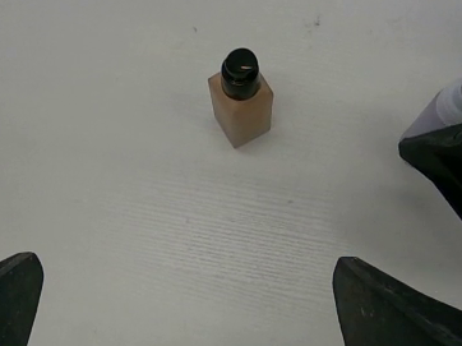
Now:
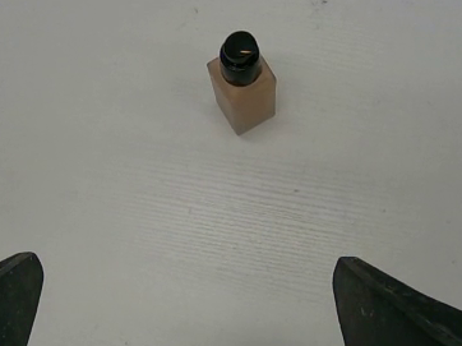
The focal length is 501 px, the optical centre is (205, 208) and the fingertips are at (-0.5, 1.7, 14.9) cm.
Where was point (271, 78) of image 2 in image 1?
[268, 93]
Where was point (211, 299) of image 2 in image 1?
[208, 306]
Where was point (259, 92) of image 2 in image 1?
[257, 106]
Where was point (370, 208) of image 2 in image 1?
[361, 219]
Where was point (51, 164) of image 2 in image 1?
[53, 174]
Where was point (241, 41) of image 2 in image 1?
[242, 57]
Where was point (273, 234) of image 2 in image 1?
[269, 243]
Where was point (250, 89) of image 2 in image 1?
[249, 103]
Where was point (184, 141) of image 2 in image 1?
[183, 153]
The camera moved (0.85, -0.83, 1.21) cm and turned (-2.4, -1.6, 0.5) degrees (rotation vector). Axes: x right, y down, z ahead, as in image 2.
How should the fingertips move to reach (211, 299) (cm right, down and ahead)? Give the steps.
In image 1: (208, 306)
Lens distortion: small
With the camera's turn undone = (208, 306) rotated by (2.4, 1.6, -0.5) degrees = (223, 284)
Parallax in y = 284 - 299 = -15 px
Pixels from centre = 284 - 208 = 76 px
Depth = (focal length × move down - pixels from centre × move ahead) / parallax = (501 × (-0.83) - 76 × 1.21) / (-15) = (-415.83 - 91.96) / (-15) = -507.79 / (-15) = 33.9 cm
Right of the camera = (x - centre x) × depth / focal length = (211 - 205) × 33.9 / 501 = 0.4 cm
Down from the camera = (y - centre y) × depth / focal length = (299 - 208) × 33.9 / 501 = 6.2 cm
From the fingertips = (right, down, depth) - fingertips = (0.4, 6.2, 33.9) - (-0.5, 1.7, 14.9) = (0.9, 4.5, 19.0) cm
Between the fingers? no
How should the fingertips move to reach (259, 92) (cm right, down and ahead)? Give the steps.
In image 1: (257, 106)
Lens distortion: small
With the camera's turn undone = (257, 106) rotated by (2.4, 1.6, -0.5) degrees = (271, 83)
Parallax in x = 271 - 259 = 12 px
Pixels from centre = 271 - 205 = 66 px
Depth = (focal length × move right - pixels from centre × move ahead) / parallax = (501 × 0.85 - 66 × 1.21) / 12 = (425.85 - 79.86) / 12 = 345.99 / 12 = 28.8 cm
Right of the camera = (x - centre x) × depth / focal length = (259 - 205) × 28.8 / 501 = 3.1 cm
Down from the camera = (y - centre y) × depth / focal length = (92 - 208) × 28.8 / 501 = -6.7 cm
From the fingertips = (right, down, depth) - fingertips = (3.1, -6.7, 28.8) - (-0.5, 1.7, 14.9) = (3.6, -8.4, 13.9) cm
Between the fingers? no
